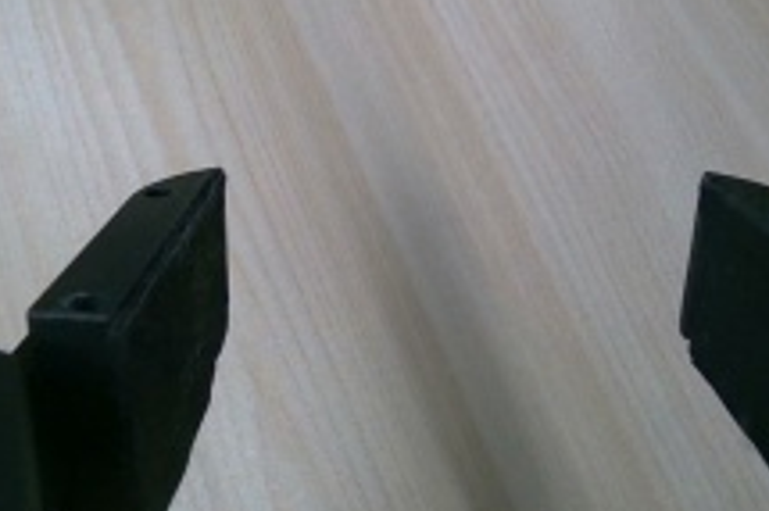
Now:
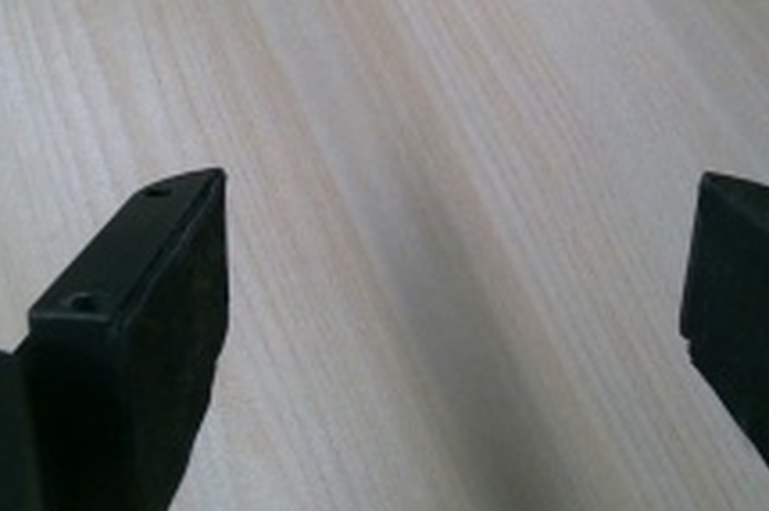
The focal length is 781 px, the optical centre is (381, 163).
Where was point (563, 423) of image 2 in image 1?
[598, 433]
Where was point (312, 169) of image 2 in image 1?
[348, 174]
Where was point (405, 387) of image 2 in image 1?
[442, 395]
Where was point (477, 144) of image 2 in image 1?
[514, 152]
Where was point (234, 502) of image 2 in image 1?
[269, 508]
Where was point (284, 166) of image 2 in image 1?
[319, 170]
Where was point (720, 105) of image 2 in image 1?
[756, 119]
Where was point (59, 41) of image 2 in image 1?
[86, 35]
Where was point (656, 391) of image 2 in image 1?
[689, 402]
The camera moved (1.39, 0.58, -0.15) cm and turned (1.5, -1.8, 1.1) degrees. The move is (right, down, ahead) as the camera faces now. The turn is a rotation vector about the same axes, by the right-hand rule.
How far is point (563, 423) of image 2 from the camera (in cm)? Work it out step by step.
Same point in image 1: (598, 433)
Lens distortion: small
With the camera's turn undone = (598, 433) rotated by (-1.5, 1.8, -1.1) degrees = (632, 454)
Disparity in x = 632 - 563 = 69 px
Pixels from centre = 632 - 381 = 251 px
Depth = (focal length × move right - pixels from centre × move ahead) / disparity = (781 × 1.39 - 251 × (-0.15)) / 69 = (1085.59 - (-37.65)) / 69 = 1123.24 / 69 = 16.3 cm
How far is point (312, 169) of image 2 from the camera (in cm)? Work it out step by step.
Same point in image 1: (348, 174)
Lens distortion: small
With the camera's turn undone = (348, 174) rotated by (-1.5, 1.8, -1.1) degrees = (373, 195)
Disparity in x = 373 - 312 = 61 px
Pixels from centre = 373 - 381 = -8 px
Depth = (focal length × move right - pixels from centre × move ahead) / disparity = (781 × 1.39 - (-8) × (-0.15)) / 61 = (1085.59 - 1.2) / 61 = 1084.39 / 61 = 17.8 cm
